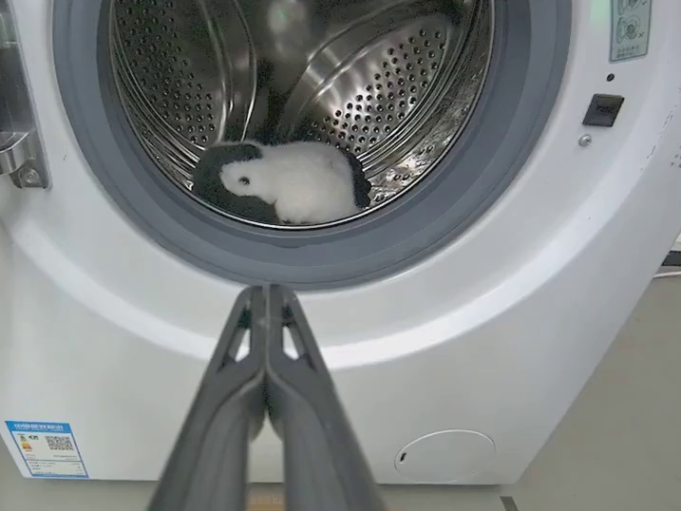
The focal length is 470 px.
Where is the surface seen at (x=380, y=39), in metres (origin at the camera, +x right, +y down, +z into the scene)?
(0.031, -0.175, 0.406)

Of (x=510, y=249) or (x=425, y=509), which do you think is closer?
(x=510, y=249)

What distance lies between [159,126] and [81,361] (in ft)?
0.76

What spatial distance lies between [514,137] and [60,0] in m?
0.32

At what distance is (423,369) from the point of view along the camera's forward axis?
1.495 feet

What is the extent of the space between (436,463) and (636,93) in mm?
419

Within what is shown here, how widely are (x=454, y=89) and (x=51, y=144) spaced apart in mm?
316

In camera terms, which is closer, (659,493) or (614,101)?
(614,101)

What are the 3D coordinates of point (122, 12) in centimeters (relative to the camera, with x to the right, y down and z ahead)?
(-16.4, -18.4, 35.2)

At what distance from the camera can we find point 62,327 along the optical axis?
0.39 m

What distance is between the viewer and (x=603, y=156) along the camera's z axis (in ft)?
1.26

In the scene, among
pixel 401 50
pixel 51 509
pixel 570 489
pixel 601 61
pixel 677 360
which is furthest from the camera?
pixel 677 360

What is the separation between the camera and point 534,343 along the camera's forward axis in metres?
0.46

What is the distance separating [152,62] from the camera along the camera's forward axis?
1.258 ft

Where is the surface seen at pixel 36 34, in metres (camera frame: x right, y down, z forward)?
(-0.196, -0.144, 0.292)

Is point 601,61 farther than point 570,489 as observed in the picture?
No

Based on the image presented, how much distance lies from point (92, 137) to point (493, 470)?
567 mm

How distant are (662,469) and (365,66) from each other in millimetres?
697

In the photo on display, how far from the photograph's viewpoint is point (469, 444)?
53.6 cm

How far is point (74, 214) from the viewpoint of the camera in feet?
1.17

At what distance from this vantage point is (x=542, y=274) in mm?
417

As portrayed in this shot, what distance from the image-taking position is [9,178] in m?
0.33

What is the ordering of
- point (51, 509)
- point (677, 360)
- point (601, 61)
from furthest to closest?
point (677, 360), point (51, 509), point (601, 61)
